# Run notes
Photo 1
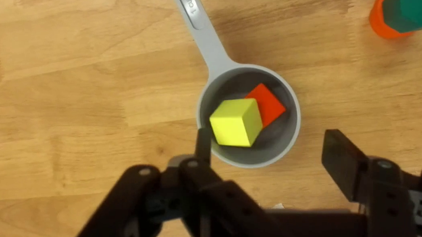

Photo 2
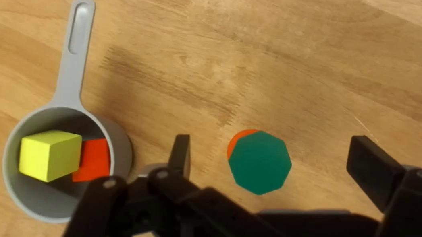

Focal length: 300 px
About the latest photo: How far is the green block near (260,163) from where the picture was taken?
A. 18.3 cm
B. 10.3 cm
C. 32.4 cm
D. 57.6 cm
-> A
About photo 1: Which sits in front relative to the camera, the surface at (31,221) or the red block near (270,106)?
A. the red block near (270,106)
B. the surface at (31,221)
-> A
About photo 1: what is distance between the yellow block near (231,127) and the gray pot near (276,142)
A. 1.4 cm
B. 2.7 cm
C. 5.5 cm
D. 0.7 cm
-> C
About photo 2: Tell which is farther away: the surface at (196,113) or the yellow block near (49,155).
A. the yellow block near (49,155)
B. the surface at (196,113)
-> B
